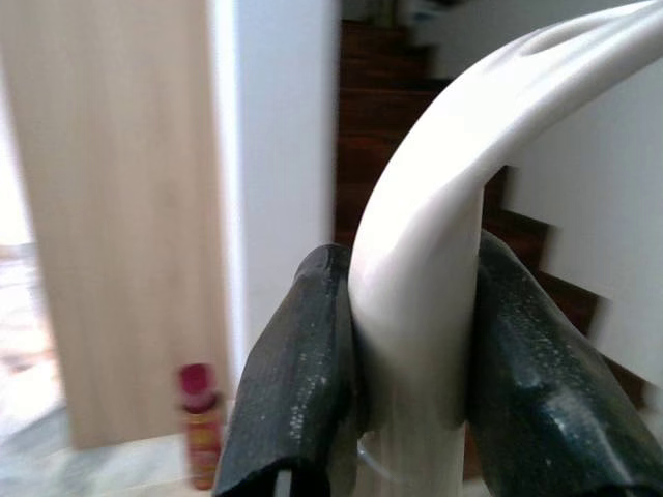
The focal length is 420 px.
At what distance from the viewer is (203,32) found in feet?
3.013

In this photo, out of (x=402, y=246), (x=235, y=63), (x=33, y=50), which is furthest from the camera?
(x=33, y=50)

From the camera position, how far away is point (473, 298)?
63 mm

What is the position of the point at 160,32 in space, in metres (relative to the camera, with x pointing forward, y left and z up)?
(0.896, 0.369, 0.442)

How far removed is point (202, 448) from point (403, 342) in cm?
108.5

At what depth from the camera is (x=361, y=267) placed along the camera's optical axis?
0.064 m

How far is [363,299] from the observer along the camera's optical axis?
65 mm

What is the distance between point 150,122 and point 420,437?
990mm

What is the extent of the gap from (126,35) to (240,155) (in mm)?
465

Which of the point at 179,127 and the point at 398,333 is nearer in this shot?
the point at 398,333

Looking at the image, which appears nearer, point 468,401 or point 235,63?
point 468,401

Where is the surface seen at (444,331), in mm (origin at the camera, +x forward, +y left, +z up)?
(63, -17, -14)

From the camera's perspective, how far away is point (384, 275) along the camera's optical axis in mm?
61

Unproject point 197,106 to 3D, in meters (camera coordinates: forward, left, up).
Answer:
(0.945, 0.305, 0.301)

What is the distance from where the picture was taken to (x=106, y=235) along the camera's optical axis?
0.953 meters

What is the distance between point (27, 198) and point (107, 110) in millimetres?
253

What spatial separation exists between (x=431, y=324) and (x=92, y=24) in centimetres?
105.1

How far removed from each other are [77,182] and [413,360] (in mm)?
1027

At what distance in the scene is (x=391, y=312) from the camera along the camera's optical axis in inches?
2.45

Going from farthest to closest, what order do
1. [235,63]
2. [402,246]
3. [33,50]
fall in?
1. [33,50]
2. [235,63]
3. [402,246]

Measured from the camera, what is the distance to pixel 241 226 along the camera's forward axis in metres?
0.705

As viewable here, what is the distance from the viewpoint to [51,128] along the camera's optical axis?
87.4 centimetres

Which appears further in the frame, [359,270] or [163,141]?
[163,141]
